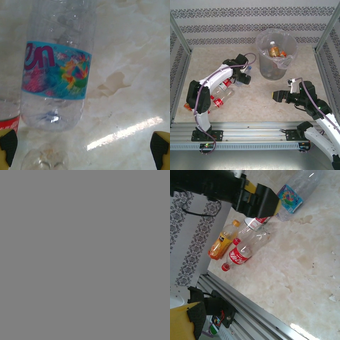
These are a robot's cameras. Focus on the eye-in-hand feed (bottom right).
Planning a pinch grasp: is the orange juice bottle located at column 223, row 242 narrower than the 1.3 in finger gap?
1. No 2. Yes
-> 1. No
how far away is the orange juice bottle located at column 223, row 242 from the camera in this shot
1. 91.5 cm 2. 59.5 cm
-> 2. 59.5 cm
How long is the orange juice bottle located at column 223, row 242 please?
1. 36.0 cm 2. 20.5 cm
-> 2. 20.5 cm
